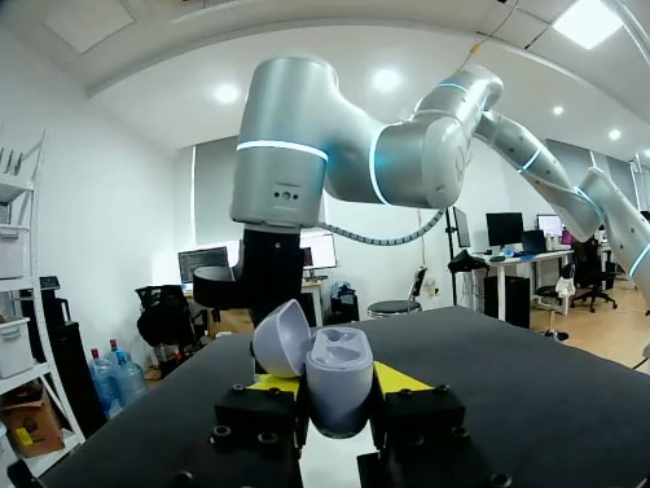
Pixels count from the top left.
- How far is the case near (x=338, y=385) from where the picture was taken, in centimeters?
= 8.9
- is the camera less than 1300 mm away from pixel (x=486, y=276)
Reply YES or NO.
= NO
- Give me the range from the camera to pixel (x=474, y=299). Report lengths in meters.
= 2.537
